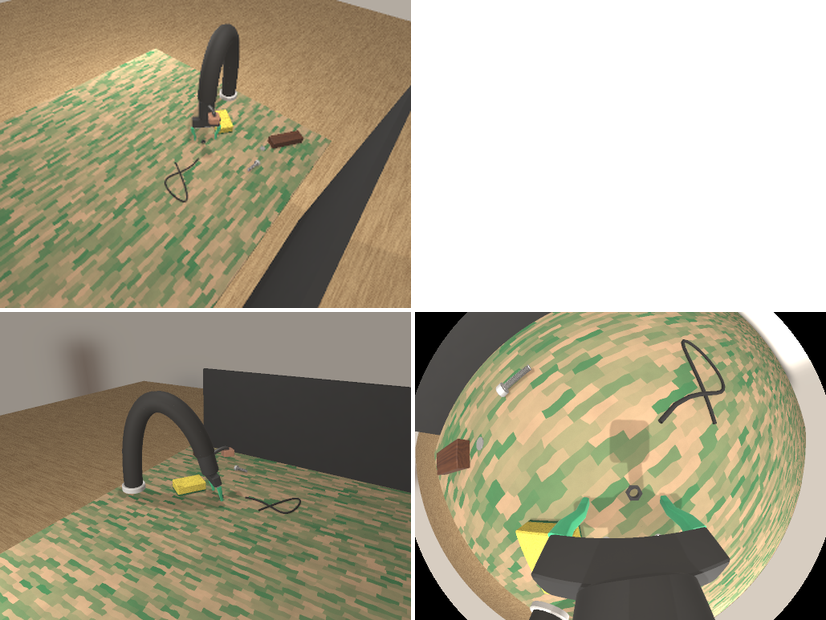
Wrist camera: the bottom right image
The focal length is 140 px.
Could you estimate how far the nut at (638,494) is from the camera?
Answer: Depth: 6 inches.
Estimate how far from the lens the coin at (479,443) is.
Answer: Approximately 5 inches.
If I'm looking through this camera, how far away is the bolt at (503,387)?
Answer: Maybe 5 inches.
Next, the distance between the nut at (638,494) and the coin at (479,443).
Answer: Just about 10 inches.
i need the depth for point (704,443)
Answer: Its depth is about 6 inches.
Tell me the distance between the camera and point (584,440).
Answer: Estimated at 6 inches.
Let me know whether point (519,430) is farther from the camera than 3.6 inches. Yes or no?
Answer: yes
